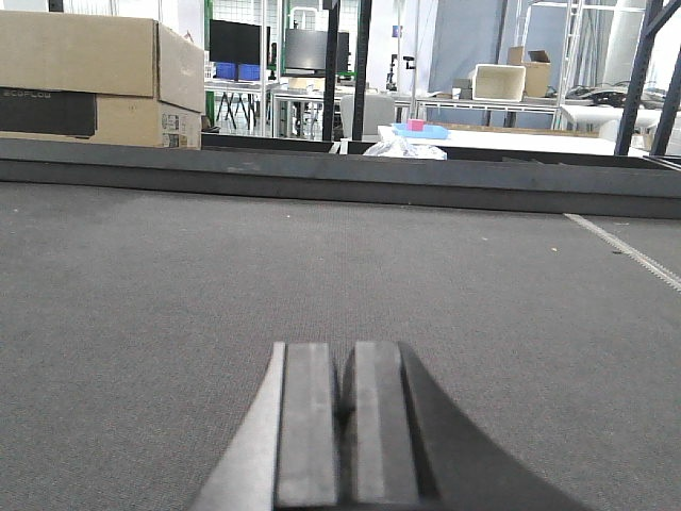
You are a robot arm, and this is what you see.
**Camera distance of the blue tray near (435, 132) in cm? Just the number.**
207.4

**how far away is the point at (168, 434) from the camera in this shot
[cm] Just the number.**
33.3

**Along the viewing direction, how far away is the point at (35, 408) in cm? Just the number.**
35.2

